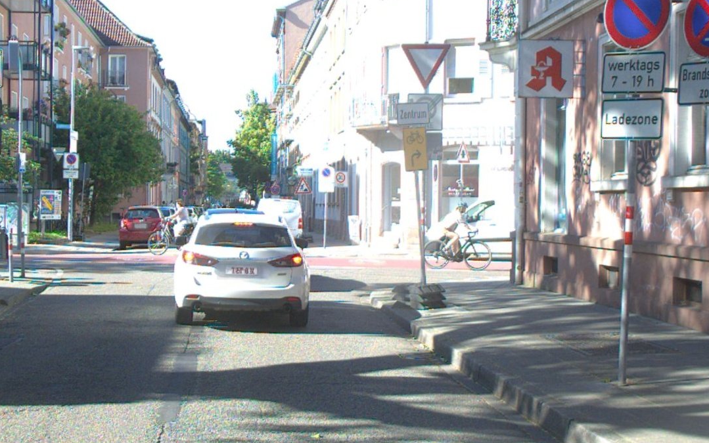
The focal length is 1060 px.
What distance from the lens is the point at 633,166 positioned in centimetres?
1432

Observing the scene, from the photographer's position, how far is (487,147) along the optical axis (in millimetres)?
37299

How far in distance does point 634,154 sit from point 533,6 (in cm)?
562

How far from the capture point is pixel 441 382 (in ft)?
33.2

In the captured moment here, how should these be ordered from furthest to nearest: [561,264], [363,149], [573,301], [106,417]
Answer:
[363,149] → [561,264] → [573,301] → [106,417]

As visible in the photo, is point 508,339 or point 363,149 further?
point 363,149

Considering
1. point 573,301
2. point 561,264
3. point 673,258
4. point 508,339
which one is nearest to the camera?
point 508,339

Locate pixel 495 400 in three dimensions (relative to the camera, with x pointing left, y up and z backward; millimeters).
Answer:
(-1204, -1466, -9268)

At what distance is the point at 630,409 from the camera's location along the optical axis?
7.90m

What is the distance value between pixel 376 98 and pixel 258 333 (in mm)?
26408

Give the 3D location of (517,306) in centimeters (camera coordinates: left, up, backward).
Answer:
(-229, -115, -1526)

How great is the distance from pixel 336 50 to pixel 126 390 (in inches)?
1782

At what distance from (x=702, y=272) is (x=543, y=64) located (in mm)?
4935

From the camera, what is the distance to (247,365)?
10.6m

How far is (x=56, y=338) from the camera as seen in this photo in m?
12.6

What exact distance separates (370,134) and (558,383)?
99.6ft

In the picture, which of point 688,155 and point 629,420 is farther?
point 688,155

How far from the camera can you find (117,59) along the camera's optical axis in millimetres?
76136

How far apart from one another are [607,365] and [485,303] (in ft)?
20.9

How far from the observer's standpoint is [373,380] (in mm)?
10042

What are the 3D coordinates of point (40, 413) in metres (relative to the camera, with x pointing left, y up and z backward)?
(2.41, -1.41, -8.00)

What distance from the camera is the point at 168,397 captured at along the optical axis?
873 centimetres

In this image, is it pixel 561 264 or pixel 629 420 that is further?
pixel 561 264
